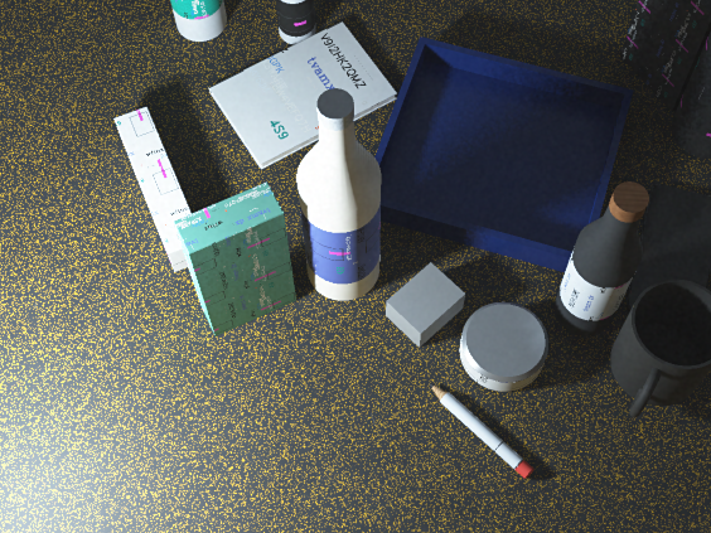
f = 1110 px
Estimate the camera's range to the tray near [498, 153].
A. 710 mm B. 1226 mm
B
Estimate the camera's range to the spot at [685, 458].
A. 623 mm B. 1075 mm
B
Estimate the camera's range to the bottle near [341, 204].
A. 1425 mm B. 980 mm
B
